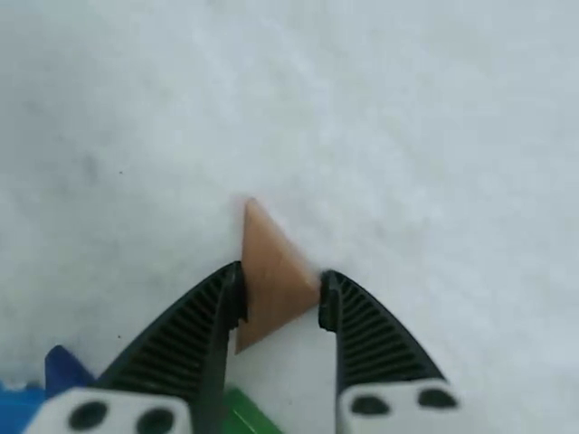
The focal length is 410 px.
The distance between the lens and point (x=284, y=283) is 11.5 cm.
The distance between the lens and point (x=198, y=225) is 11.6 cm.
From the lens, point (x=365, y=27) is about 9.6 cm away.
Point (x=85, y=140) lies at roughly 11.2 cm from the camera.
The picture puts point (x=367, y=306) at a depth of 10.1 cm.
